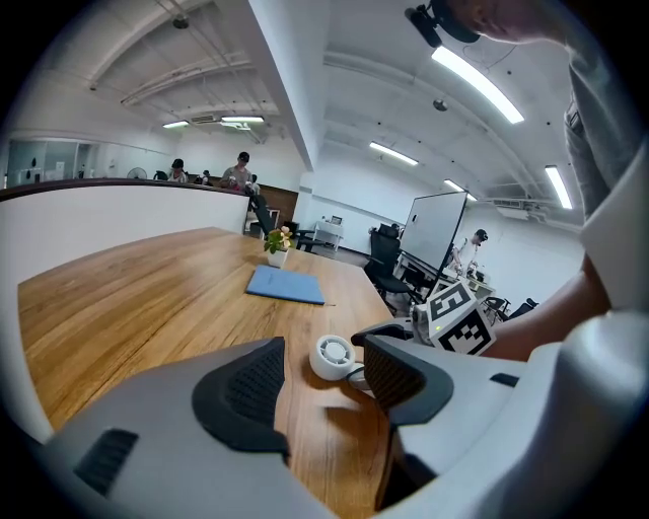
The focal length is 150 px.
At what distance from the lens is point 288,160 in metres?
4.258

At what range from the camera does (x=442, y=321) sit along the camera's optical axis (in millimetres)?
136

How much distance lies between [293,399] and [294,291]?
0.284 meters

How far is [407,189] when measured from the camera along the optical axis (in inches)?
170.60

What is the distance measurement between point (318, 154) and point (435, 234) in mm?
3920

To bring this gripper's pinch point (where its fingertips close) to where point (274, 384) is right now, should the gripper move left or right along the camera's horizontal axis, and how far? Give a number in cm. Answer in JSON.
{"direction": "left", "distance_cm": 3.7}

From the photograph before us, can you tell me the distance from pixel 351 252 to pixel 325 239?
98.6cm

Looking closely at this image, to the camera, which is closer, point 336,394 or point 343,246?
point 336,394

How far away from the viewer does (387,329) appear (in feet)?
0.778

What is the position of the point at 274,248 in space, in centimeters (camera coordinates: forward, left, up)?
(52.9, 17.6, 4.3)

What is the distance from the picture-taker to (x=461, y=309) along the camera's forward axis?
0.409 feet

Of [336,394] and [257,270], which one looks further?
[257,270]

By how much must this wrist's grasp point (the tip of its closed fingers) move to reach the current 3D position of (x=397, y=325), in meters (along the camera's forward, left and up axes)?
(0.119, -0.113, -0.054)

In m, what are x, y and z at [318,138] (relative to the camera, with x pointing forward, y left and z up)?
(3.187, 0.120, 3.024)

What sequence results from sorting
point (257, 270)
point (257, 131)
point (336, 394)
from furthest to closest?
point (257, 131) → point (257, 270) → point (336, 394)

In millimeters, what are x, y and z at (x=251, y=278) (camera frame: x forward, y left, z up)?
(418, 207, -50)

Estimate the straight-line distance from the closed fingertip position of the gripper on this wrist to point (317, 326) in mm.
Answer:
240

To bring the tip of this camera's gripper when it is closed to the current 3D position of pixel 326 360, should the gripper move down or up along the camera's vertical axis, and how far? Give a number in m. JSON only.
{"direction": "down", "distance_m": 0.093}

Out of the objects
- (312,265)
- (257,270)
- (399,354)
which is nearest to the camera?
(399,354)

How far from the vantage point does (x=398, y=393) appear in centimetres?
5.5

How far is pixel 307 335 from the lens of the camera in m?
0.298

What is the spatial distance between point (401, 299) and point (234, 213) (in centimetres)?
277.1

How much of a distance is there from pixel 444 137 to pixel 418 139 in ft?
2.109

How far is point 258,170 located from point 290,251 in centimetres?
489.3

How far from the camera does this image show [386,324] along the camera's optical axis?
24.3 cm

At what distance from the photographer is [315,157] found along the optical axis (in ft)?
12.030

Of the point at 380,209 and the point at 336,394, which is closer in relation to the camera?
the point at 336,394
